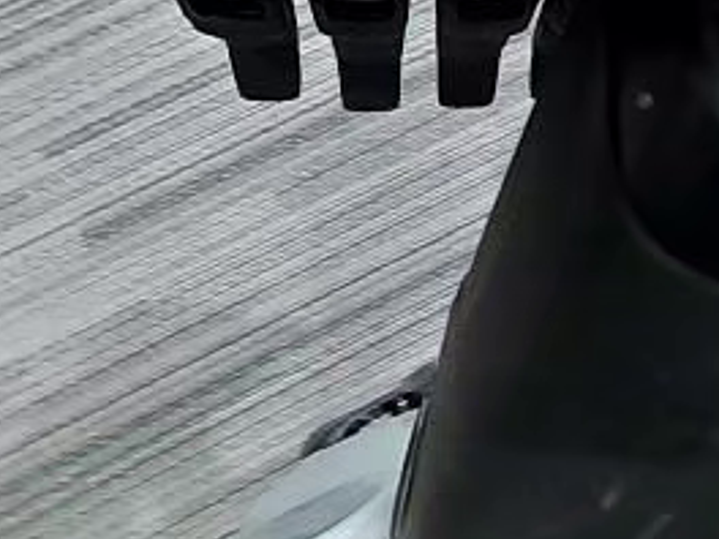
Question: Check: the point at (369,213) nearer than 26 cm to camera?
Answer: No.

